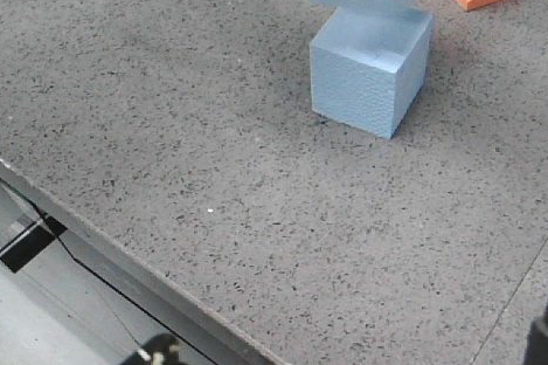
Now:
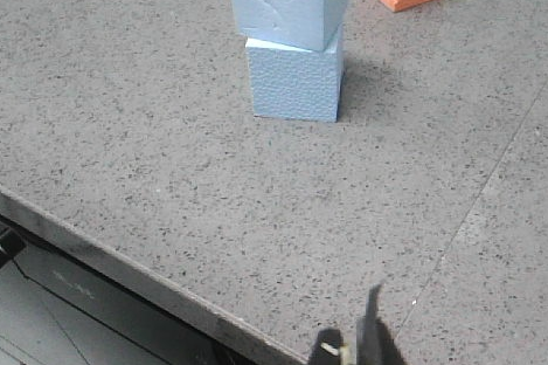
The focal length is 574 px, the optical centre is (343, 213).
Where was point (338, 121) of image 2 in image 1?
[399, 139]
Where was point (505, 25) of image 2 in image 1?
out of view
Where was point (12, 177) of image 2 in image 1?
[63, 186]
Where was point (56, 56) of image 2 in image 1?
[110, 49]
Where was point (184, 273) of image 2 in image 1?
[233, 307]
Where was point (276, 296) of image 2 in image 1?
[326, 341]
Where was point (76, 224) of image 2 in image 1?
[126, 243]
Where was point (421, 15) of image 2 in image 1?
[495, 16]
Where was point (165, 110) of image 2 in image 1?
[219, 118]
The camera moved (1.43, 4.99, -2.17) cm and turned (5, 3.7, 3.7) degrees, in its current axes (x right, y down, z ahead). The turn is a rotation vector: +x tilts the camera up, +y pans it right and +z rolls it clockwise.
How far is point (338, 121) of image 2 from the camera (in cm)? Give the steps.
Same point in image 1: (399, 139)
Lens distortion: small
Without the rotation = (399, 139) rotated by (-5, -3.7, -3.7) degrees = (358, 187)
Disparity in y = 187 - 121 = 66 px
Pixels from centre = 187 - 213 = -26 px
Depth = (focal length * move down - pixels from centre * move ahead) / disparity = (574 * 4.99 - (-26) * (-2.17)) / 66 = (2864.26 - 56.42) / 66 = 2807.84 / 66 = 42.5 cm
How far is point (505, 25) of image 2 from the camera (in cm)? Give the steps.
Same point in image 1: out of view, so can't triangulate
Depth ≈ 50.2 cm
